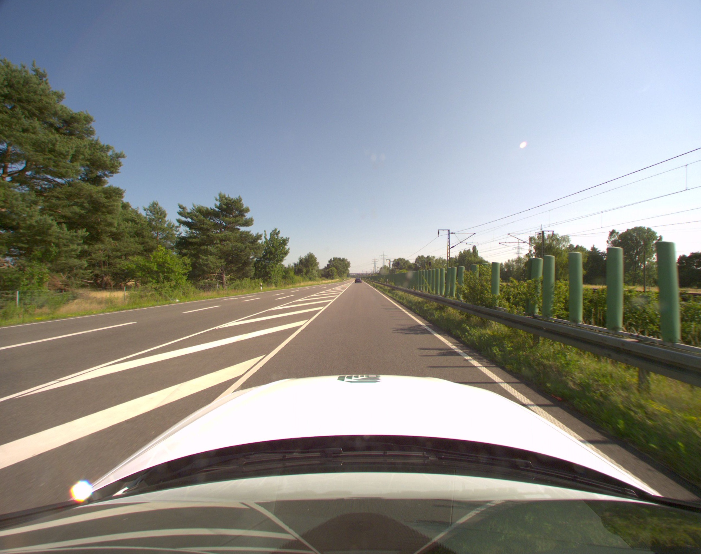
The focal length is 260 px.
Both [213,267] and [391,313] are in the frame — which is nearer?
[391,313]

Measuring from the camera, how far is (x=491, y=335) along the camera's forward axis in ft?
20.6

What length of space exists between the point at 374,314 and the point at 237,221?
976 inches

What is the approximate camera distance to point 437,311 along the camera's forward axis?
417 inches

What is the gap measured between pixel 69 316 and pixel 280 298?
1105cm

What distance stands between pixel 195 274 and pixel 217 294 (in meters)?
5.62

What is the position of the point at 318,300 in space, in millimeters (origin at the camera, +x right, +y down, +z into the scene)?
(-2535, 1666, 17878)

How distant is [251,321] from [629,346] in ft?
30.6

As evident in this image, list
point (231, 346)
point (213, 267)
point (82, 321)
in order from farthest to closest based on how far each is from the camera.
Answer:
point (213, 267), point (82, 321), point (231, 346)

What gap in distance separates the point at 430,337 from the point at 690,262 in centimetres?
8363

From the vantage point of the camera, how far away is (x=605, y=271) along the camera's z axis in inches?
150

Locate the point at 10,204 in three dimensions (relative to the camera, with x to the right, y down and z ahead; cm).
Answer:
(-1703, -347, 1295)

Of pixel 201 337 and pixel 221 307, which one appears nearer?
pixel 201 337

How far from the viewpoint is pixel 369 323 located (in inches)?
339

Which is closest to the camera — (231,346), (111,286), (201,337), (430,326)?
(231,346)

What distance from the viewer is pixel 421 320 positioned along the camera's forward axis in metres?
9.11

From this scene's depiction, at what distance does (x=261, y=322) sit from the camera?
361 inches

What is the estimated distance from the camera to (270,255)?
3990cm

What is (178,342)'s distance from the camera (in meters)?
6.40

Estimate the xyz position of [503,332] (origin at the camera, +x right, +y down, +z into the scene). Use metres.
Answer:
(3.65, 1.39, 6.43)

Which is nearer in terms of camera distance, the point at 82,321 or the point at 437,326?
the point at 437,326

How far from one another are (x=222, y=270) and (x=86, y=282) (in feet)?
37.5

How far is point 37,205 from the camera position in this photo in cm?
1511
